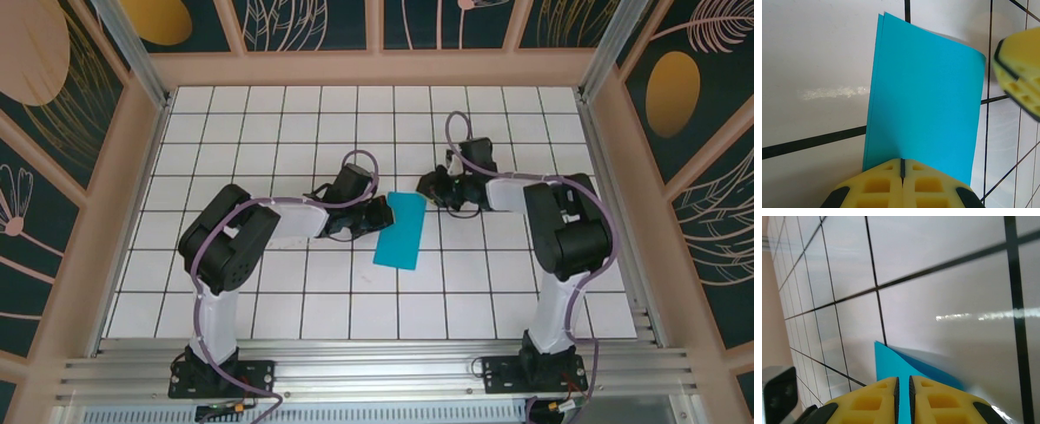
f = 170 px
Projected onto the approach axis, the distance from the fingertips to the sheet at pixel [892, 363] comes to 1.8 inches.
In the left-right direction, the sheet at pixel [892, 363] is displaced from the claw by 0.4 inches to the left.
